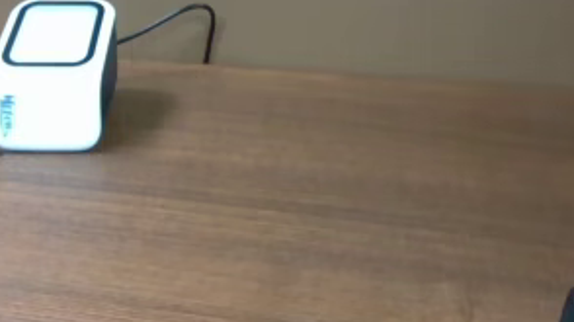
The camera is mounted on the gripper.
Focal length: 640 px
* **deeper object, the surface at 284,51 vs the surface at 100,59:** the surface at 284,51
* **farther of the surface at 496,69 and the surface at 461,205:** the surface at 496,69
* **the surface at 243,18 camera depth:** 61.7 cm
* **measured distance the surface at 243,18 to the surface at 461,205:** 28.8 cm
* **spatial distance the surface at 100,59 to the surface at 496,69:** 37.9 cm
* **closer: the surface at 369,319 or the surface at 463,118:** the surface at 369,319
